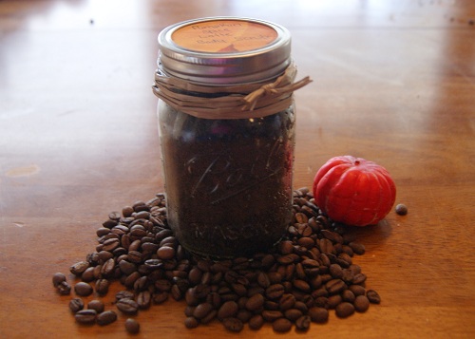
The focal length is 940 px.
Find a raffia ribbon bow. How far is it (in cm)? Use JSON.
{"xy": [230, 96], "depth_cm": 51.0}
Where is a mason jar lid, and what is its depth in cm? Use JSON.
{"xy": [224, 50], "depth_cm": 52.0}
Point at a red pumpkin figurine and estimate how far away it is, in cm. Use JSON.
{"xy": [353, 191], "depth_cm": 58.1}
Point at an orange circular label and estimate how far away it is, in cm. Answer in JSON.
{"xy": [224, 36], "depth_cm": 54.1}
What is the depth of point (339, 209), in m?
0.587
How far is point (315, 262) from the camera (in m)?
0.551
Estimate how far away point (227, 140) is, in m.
0.528
